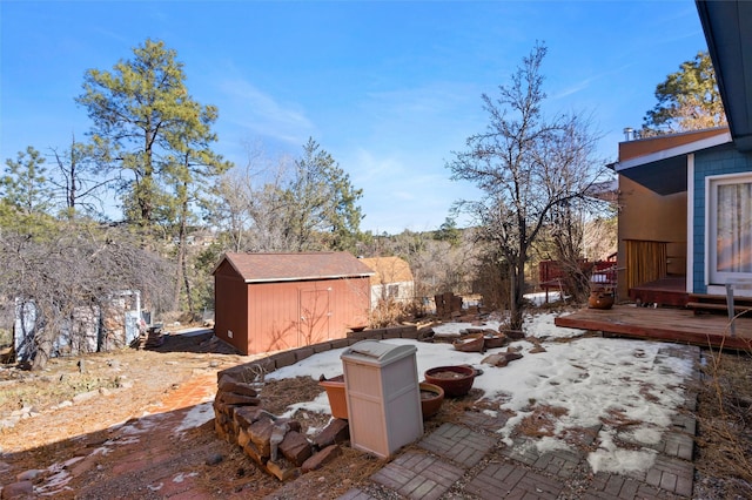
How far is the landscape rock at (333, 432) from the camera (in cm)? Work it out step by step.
Edges: (313, 440), (349, 429)
Real size ~ 31.7 cm
Size in pixels = sqrt((349 - 313)**2 + (440 - 429)**2) = 38 px
Focal length ~ 370 px
Depth = focal length * real size / size in pixels = 370 * 31.7 / 38 = 308.7 cm
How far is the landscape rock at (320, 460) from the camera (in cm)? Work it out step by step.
Edges: (301, 471), (339, 446)
Real size ~ 35.7 cm
Size in pixels = sqrt((339 - 301)**2 + (471 - 446)**2) = 45 px
Depth = focal length * real size / size in pixels = 370 * 35.7 / 45 = 293.5 cm
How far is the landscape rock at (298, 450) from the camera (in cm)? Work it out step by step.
Edges: (284, 438), (311, 455)
Real size ~ 26.4 cm
Size in pixels = sqrt((311 - 284)**2 + (455 - 438)**2) = 32 px
Depth = focal length * real size / size in pixels = 370 * 26.4 / 32 = 305.2 cm
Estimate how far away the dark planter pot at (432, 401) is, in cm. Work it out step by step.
Edges: (424, 381), (428, 420)
Real size ~ 35.6 cm
Size in pixels = sqrt((428 - 424)**2 + (420 - 381)**2) = 39 px
Depth = focal length * real size / size in pixels = 370 * 35.6 / 39 = 337.7 cm
